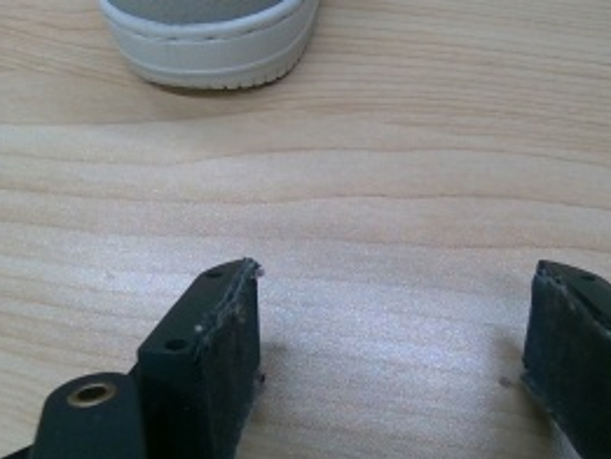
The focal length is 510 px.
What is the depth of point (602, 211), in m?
0.128
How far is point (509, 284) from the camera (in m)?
0.118
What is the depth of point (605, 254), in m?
0.122
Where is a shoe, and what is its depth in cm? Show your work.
Position in the image: (197, 43)
Endpoints: (118, 44), (305, 44)
Size in the image = 305 − 118 = 187 px
Real size ≈ 5.0 cm
Distance = focal length × real size ÷ size in the image = 510 × 5.0 ÷ 187 = 13.6 cm
